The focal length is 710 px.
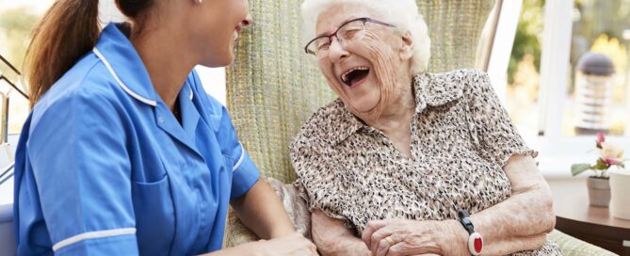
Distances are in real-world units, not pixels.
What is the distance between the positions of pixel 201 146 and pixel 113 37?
11.0 inches

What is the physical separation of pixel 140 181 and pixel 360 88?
710mm

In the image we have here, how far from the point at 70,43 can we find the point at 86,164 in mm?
285

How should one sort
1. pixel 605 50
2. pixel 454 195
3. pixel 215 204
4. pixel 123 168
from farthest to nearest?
pixel 605 50 → pixel 454 195 → pixel 215 204 → pixel 123 168

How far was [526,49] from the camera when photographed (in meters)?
3.21

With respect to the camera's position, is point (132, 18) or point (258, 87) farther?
point (258, 87)

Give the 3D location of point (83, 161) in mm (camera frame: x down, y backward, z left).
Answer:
(48, -1024, 335)

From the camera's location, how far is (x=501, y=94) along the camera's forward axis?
100 inches

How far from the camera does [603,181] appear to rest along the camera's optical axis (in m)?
2.25

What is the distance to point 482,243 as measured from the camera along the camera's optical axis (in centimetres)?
160

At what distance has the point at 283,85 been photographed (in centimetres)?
193

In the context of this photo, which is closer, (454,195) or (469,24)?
(454,195)

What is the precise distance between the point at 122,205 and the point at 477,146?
3.11ft

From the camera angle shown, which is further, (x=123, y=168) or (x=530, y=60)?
(x=530, y=60)

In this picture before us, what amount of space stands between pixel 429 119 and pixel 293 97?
39cm

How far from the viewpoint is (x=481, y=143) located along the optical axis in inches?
68.4

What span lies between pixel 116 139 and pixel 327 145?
0.75 m

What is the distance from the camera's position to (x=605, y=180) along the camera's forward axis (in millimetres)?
2250

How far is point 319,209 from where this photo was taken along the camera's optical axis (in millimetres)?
1704

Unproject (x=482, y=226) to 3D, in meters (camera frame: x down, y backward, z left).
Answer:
(0.22, -1.61, -0.38)

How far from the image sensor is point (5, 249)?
4.03 ft

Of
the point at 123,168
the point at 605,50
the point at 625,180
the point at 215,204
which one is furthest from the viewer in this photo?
the point at 605,50

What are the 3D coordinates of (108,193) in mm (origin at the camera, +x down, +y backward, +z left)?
(97, -1054, 307)
